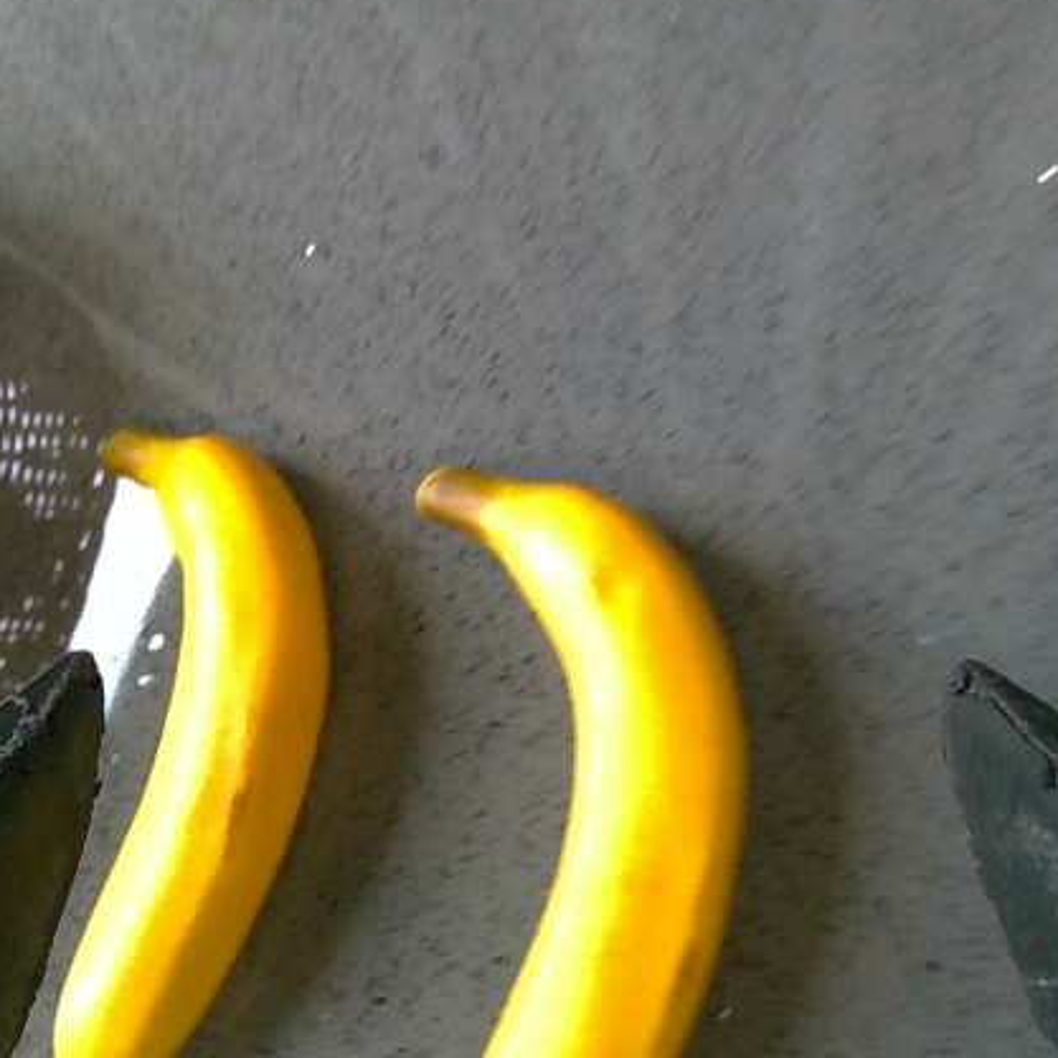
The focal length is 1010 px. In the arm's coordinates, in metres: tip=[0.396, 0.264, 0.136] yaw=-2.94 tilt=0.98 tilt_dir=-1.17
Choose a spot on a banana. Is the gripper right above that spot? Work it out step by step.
Banana: at (610, 983)
Going straight down, the gripper lands at: (647, 814)
Gap right in the picture ≈ -0.011 m
Gap up in the picture ≈ -0.033 m
Picture right, in the arm's axes = (cos(yaw), sin(yaw)) = (cos(-2.94), sin(-2.94)) = (-0.980, -0.200)
Picture up, in the arm's axes = (-sin(yaw), cos(yaw)) = (0.200, -0.980)
Move = gap right * picture right + gap up * picture up = -0.011 * (-0.980, -0.200) + (-0.033) * (0.200, -0.980) = (0.004, 0.035) m
Goal = tip + move = (0.396, 0.264) + (0.004, 0.035) = (0.400, 0.299) m
Distance to move = sqrt(0.004^2 + 0.035^2) = 0.035 m
Lined up (within 0.02 m)? 0.035 >= 0.02, so no
